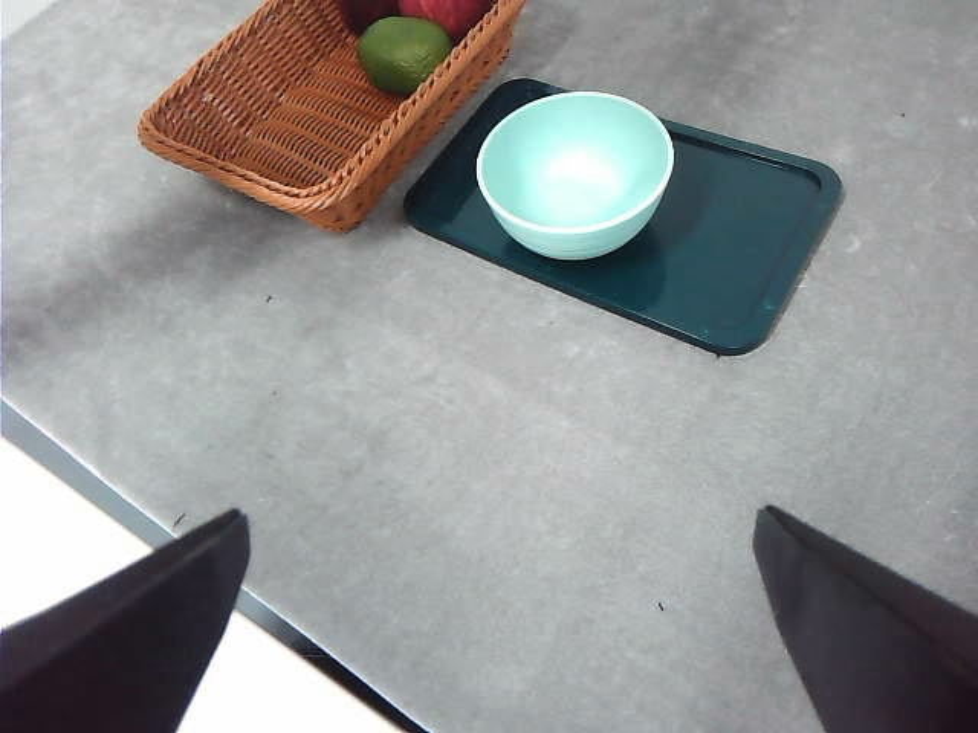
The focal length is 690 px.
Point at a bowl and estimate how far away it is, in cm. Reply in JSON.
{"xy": [576, 171], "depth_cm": 47.4}
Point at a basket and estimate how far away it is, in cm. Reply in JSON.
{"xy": [292, 115], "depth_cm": 55.6}
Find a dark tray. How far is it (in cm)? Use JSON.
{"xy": [734, 246], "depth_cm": 44.2}
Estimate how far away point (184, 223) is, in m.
0.525
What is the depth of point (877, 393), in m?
0.383
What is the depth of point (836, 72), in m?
0.512
